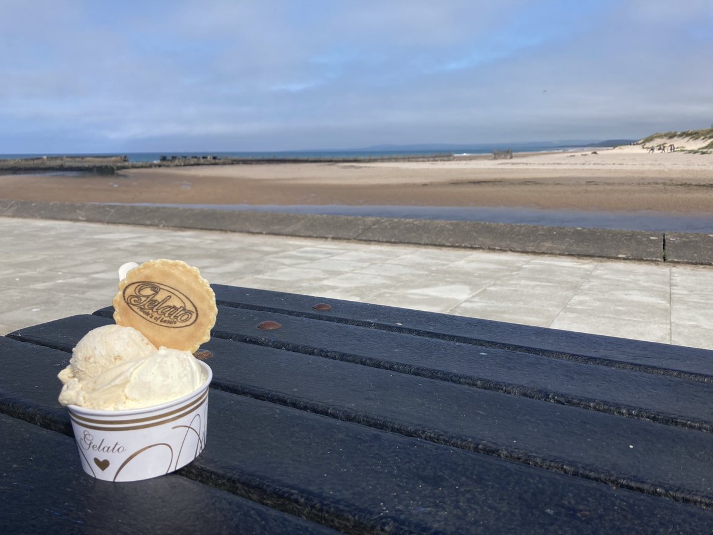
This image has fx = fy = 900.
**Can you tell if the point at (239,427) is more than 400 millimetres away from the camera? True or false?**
true

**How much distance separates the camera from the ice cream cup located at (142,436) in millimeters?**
512

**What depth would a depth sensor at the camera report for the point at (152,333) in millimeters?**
574

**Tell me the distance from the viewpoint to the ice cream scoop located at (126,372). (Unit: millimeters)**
520

